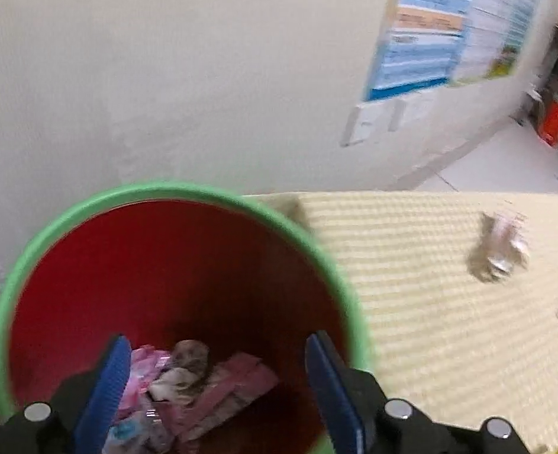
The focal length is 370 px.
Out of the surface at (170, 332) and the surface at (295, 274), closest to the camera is the surface at (295, 274).
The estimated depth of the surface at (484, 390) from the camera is 9.4 in.
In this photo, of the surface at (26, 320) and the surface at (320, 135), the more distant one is the surface at (320, 135).
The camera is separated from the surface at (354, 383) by 3.5 in.
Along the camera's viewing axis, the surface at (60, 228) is 9.0 in out.
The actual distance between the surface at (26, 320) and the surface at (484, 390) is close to 14.0 in.
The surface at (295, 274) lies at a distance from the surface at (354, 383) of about 7.4 in.
